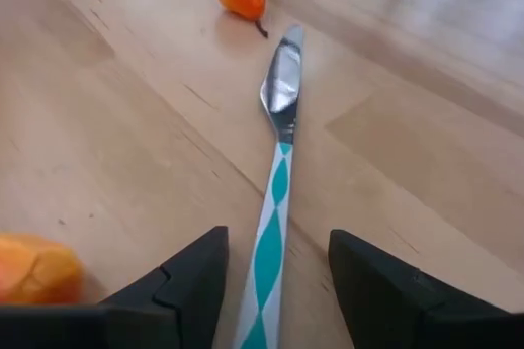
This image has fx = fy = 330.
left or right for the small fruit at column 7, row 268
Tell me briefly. Left, I think.
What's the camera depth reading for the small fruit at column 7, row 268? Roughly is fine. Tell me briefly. About 8 cm from the camera.
